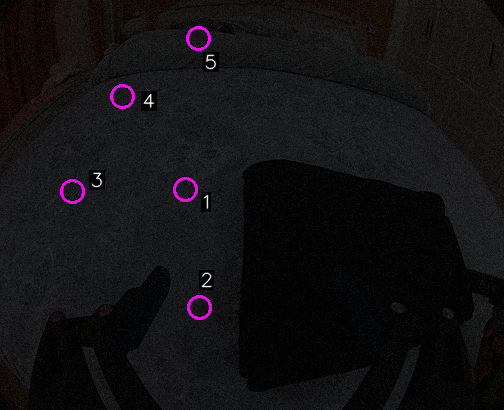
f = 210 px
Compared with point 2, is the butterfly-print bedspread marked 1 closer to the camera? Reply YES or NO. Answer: NO
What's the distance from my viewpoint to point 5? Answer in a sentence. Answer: Point 5 sits about 28.1 inches away.
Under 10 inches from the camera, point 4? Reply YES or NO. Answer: NO
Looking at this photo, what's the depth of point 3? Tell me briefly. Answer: About 9.9 inches.
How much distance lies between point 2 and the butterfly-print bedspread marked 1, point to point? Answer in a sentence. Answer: That's roughly 6.1 inches.
